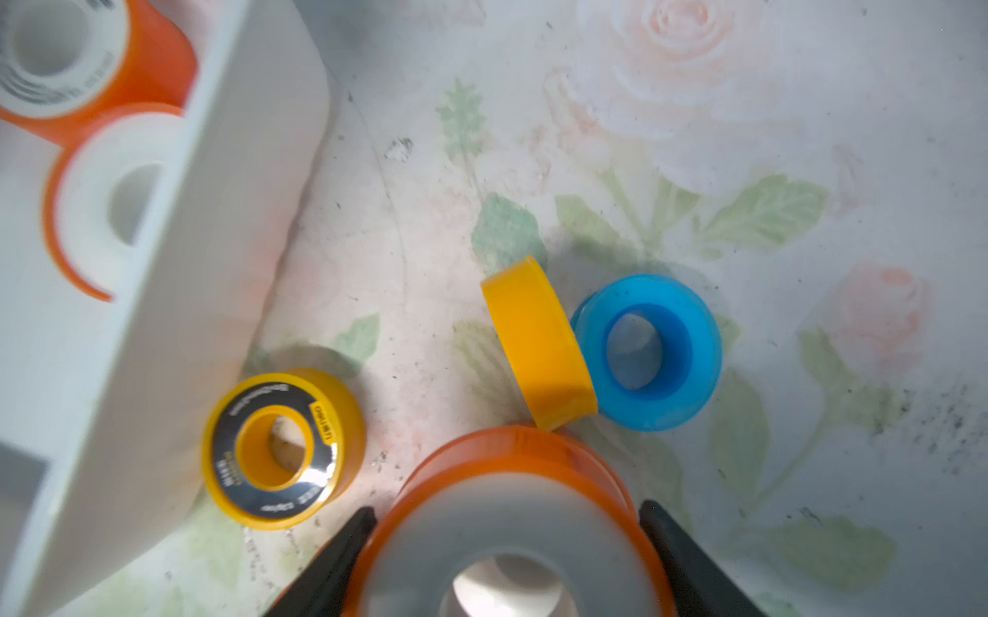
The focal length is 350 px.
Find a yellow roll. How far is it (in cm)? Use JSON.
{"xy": [537, 344], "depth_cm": 11.1}
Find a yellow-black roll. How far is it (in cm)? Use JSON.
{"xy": [283, 448], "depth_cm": 14.9}
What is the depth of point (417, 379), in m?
0.151
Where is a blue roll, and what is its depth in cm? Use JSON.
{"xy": [647, 352], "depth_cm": 15.1}
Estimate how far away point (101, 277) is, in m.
0.126
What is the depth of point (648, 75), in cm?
16.1
